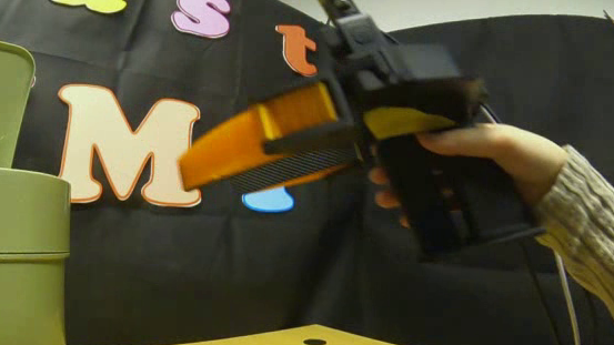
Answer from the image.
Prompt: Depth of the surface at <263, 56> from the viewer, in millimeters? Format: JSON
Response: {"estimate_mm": 993}

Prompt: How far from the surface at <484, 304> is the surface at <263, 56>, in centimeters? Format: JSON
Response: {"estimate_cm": 97.0}

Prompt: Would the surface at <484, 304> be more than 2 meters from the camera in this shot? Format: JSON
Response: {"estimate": false}

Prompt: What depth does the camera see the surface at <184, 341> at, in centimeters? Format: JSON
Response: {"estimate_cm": 66.0}

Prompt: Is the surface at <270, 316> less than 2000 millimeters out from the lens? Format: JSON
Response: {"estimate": true}

